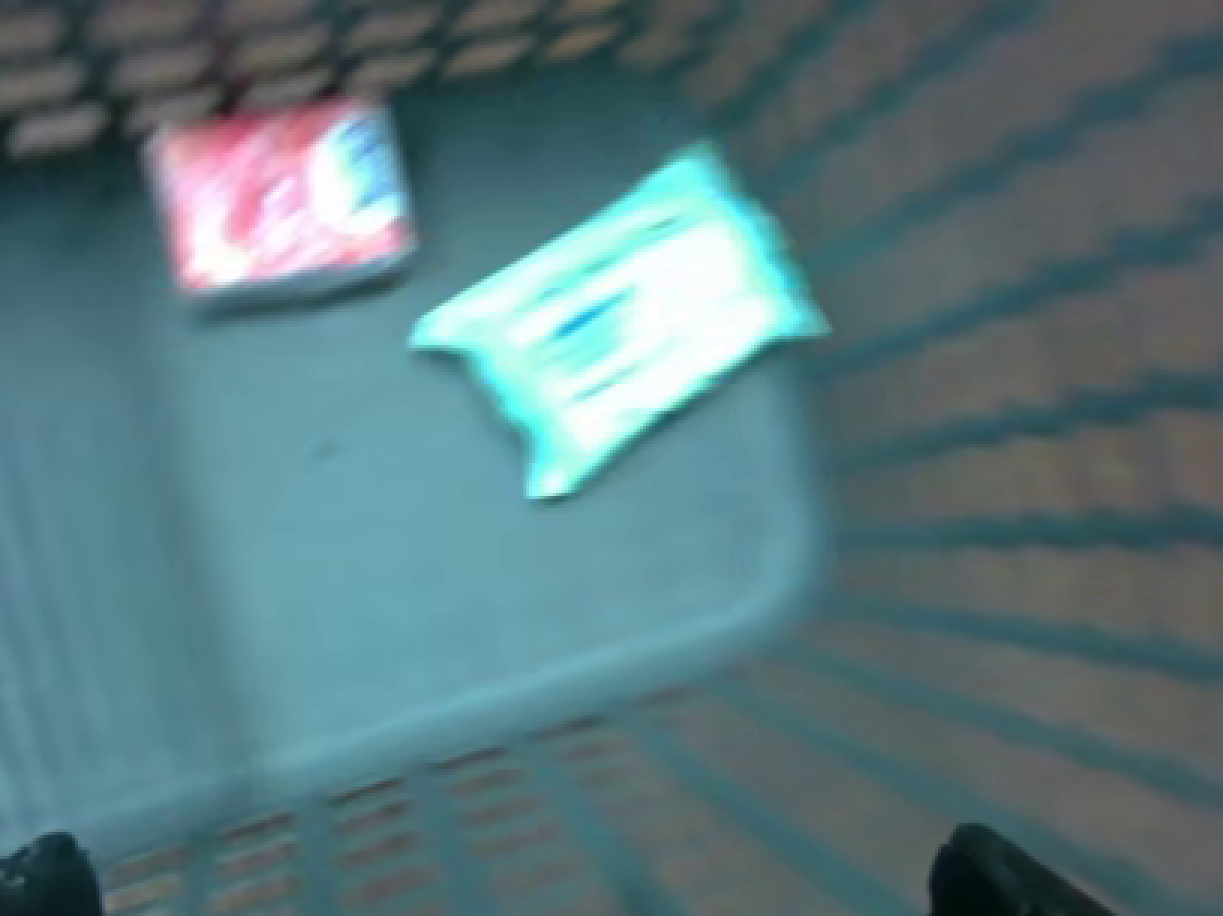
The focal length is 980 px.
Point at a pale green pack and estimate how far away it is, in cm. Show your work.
Position in the image: (602, 331)
Endpoints: (500, 404), (775, 227)
Apparent size = √((775 - 500)² + (404 - 227)²) = 327 px
True size ≈ 12.0 cm
Distance = focal length × true size / apparent size = 980 × 12.0 / 327 = 36.0 cm
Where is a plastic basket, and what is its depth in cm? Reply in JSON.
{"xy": [1095, 620], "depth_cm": 25.5}
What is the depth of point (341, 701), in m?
0.340
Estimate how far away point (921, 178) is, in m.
0.285
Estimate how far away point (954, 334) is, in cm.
29.0
